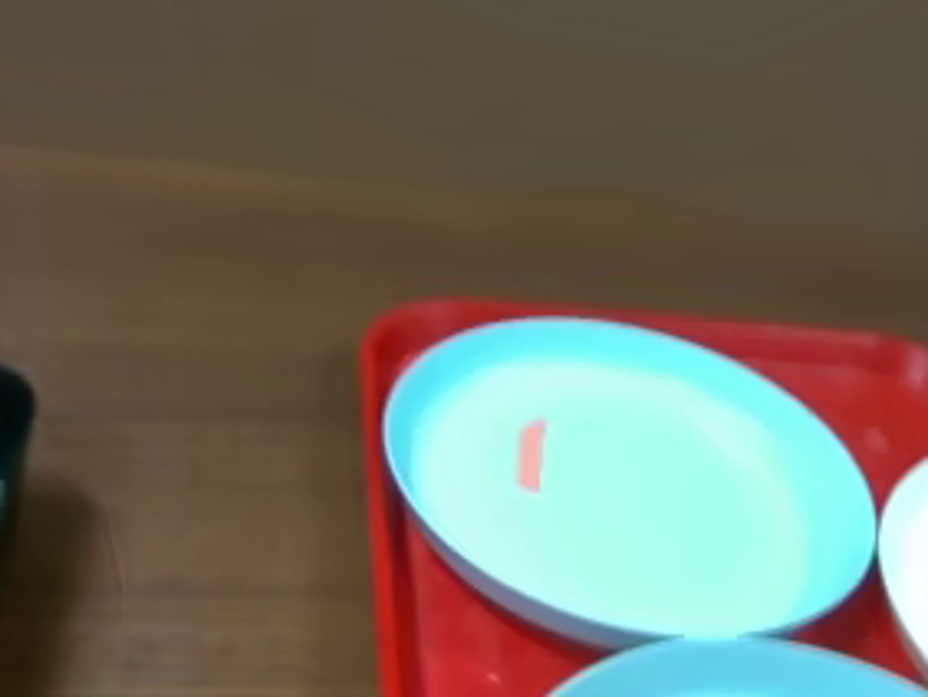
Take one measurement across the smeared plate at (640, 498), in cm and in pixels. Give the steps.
Physical span ≈ 17.9 cm
Edges: (396, 483), (863, 483)
Span in pixels = 863 − 396 = 467 px
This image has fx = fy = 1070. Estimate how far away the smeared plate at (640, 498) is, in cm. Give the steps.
Depth = focal length × physical span / span in pixels = 1070 × 17.9 / 467 = 41.0 cm
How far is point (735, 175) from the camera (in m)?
0.660
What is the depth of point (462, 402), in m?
0.434
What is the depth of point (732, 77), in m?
0.624
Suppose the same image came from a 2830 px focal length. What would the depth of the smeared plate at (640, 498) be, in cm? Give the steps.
Depth = focal length × physical span / span in pixels = 2830 × 17.9 / 467 = 108.5 cm
